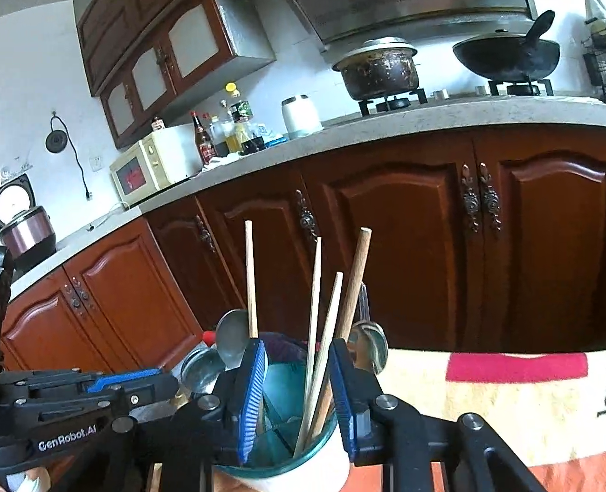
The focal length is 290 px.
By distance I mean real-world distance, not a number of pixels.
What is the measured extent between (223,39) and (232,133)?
39.8 centimetres

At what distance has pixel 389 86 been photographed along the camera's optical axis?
2.112ft

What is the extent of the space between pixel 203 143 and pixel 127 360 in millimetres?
976

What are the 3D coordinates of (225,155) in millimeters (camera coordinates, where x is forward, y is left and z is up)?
(1103, 310, 374)

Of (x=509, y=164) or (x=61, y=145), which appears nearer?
(x=509, y=164)

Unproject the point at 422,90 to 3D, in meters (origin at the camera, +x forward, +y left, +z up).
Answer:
(0.688, -0.342, 0.454)

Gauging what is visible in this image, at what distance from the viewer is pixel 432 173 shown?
21.17 inches

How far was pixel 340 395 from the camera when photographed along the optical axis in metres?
0.087

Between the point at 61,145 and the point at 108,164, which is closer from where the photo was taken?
the point at 61,145

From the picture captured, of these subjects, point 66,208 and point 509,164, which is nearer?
point 509,164

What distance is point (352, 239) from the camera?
704 mm

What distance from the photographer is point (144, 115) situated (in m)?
1.214

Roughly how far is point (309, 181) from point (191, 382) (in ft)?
1.836

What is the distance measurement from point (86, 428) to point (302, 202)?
2.192ft

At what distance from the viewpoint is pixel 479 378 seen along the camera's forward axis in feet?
0.713

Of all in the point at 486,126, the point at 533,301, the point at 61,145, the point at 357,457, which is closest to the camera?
the point at 357,457

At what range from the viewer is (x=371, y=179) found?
1.994 ft

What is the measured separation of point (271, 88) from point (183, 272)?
909 millimetres

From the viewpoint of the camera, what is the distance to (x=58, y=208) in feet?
3.714

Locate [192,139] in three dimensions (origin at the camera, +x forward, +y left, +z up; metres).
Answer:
(1.313, 0.547, 0.550)

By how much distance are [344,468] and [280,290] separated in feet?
2.375

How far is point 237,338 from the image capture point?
0.219 meters

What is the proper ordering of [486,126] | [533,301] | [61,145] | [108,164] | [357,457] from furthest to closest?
1. [108,164]
2. [61,145]
3. [533,301]
4. [486,126]
5. [357,457]
